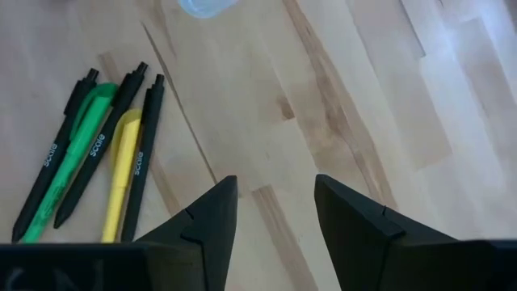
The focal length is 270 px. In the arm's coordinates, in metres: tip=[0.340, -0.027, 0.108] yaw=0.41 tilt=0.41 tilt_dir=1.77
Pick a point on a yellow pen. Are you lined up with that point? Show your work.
Yellow pen: at (121, 170)
Where the gripper would land: (257, 172)
Error right in the image: about -0.108 m
Error up in the image: about 0.003 m
Image right, in the arm's axes = (cos(yaw), sin(yaw)) = (cos(0.41), sin(0.41)) = (0.917, 0.399)
Image up, in the arm's axes = (-sin(yaw), cos(yaw)) = (-0.399, 0.917)
Move = error right * image right + error up * image up = -0.108 * (0.917, 0.399) + 0.003 * (-0.399, 0.917) = (-0.100, -0.040) m
Target = tip + move = (0.340, -0.027) + (-0.100, -0.040) = (0.240, -0.067) m
Distance to move = sqrt((-0.100)^2 + (-0.040)^2) = 0.108 m
Lined up (within 0.02 m)? 0.108 >= 0.02, so no
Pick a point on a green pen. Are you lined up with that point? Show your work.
Green pen: at (69, 178)
Where the gripper would land: (257, 172)
Error right in the image: about -0.146 m
Error up in the image: about -0.003 m
Image right, in the arm's axes = (cos(yaw), sin(yaw)) = (cos(0.41), sin(0.41)) = (0.917, 0.399)
Image up, in the arm's axes = (-sin(yaw), cos(yaw)) = (-0.399, 0.917)
Move = error right * image right + error up * image up = -0.146 * (0.917, 0.399) + (-0.003) * (-0.399, 0.917) = (-0.133, -0.061) m
Target = tip + move = (0.340, -0.027) + (-0.133, -0.061) = (0.207, -0.088) m
Distance to move = sqrt((-0.133)^2 + (-0.061)^2) = 0.146 m
Lined up (within 0.02 m)? 0.146 >= 0.02, so no
